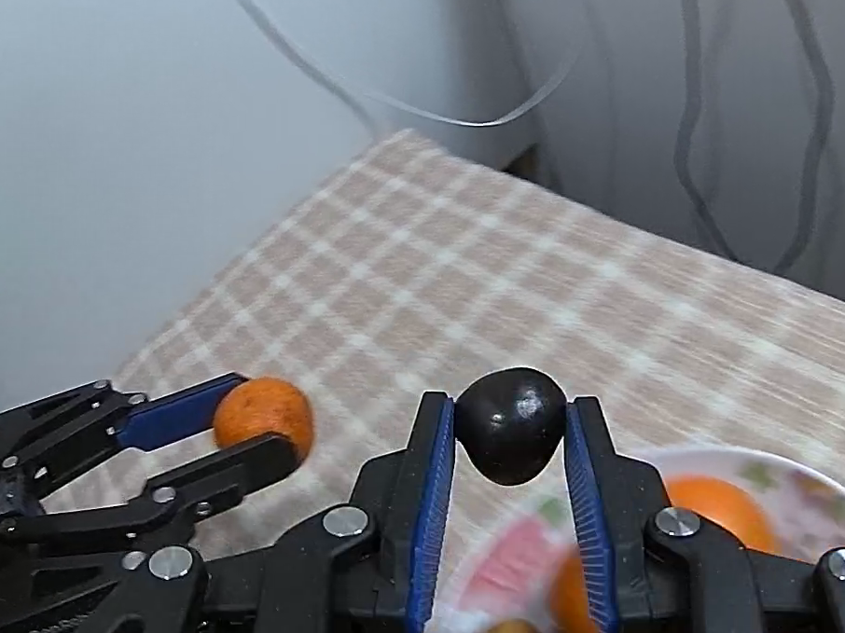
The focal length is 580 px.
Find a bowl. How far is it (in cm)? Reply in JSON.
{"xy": [498, 573], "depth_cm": 21.3}
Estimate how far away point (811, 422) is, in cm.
23.9
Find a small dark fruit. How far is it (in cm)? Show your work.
Position in the image: (507, 438)
Edge pixels: (470, 459), (556, 383)
Span in pixels = sqrt((556 - 470)^2 + (459 - 383)^2) = 115 px
Actual span ≈ 2.6 cm
Distance from the camera = focal length * actual span / span in pixels = 580 * 2.6 / 115 = 13.1 cm
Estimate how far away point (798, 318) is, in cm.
27.9
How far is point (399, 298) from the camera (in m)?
0.37
